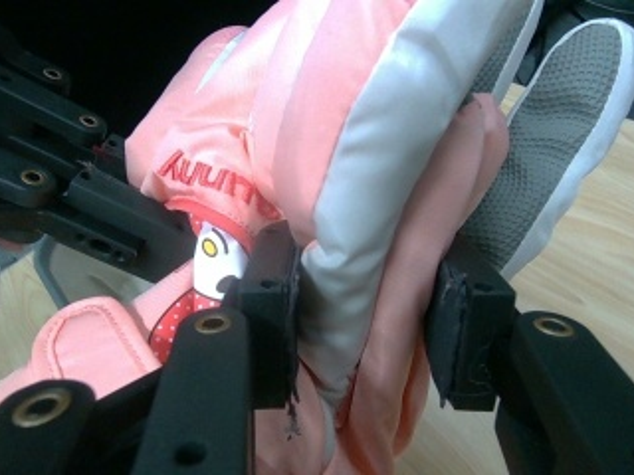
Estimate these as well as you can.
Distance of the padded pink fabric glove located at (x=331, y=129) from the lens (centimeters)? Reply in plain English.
7.3 centimetres from the camera.
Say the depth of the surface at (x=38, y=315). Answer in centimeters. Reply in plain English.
37.7 centimetres from the camera.
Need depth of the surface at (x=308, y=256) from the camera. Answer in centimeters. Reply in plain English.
8.0 centimetres, roughly.
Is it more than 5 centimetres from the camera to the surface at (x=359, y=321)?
yes
